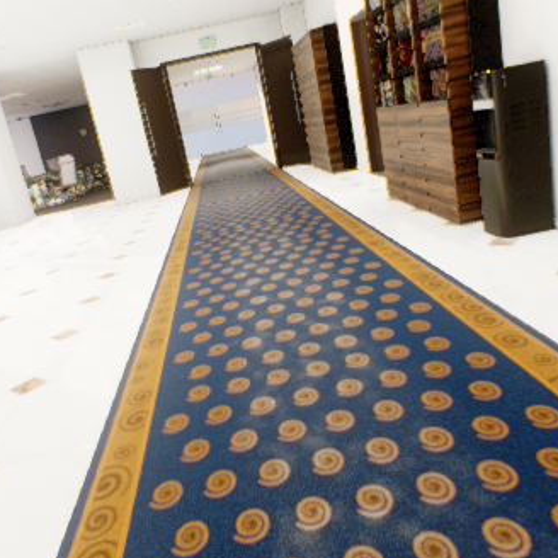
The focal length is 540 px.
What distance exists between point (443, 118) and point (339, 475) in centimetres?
324

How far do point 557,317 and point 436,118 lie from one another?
2.27m

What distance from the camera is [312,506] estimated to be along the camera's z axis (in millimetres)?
1629

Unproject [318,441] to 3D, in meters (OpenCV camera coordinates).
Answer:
(0.13, 0.57, 1.93)

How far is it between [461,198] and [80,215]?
8.16 meters

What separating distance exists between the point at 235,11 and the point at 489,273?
27.2ft

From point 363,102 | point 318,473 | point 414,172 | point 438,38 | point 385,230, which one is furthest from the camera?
point 363,102

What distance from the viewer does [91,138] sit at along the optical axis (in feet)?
71.9

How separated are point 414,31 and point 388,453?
3763 mm

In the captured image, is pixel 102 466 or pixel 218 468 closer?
pixel 218 468

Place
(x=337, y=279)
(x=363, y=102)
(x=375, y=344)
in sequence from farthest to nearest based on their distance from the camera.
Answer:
(x=363, y=102)
(x=337, y=279)
(x=375, y=344)

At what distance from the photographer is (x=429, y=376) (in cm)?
223

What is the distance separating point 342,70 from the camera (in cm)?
839

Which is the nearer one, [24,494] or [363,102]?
[24,494]

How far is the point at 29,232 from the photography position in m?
9.42

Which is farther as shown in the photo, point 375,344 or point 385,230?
point 385,230

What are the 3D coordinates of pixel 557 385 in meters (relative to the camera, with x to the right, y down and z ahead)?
(0.98, 0.38, 2.03)

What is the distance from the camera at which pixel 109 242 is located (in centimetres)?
676

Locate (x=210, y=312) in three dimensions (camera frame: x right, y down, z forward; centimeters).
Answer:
(-45, 21, 346)

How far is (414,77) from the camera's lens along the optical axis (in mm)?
4833

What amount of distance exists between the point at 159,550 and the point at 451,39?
12.4 ft

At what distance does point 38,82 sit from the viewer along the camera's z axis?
12.8 meters

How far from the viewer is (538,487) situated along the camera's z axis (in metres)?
1.57
